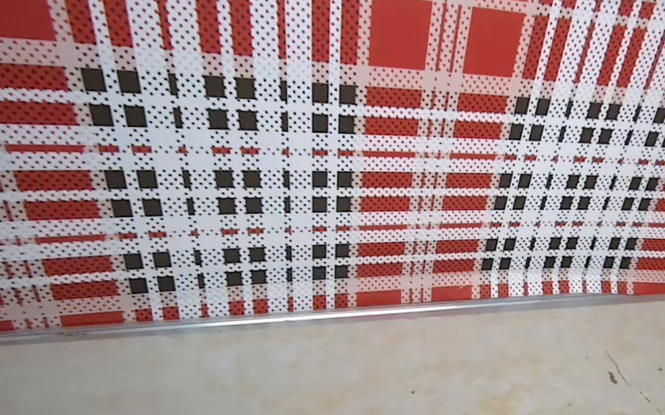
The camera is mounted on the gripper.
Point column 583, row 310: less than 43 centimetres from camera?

No.

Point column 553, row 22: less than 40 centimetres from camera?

No.

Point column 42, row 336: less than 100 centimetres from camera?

Yes.

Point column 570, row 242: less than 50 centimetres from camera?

No.

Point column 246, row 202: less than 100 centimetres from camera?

Yes.

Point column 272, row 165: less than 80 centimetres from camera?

Yes.

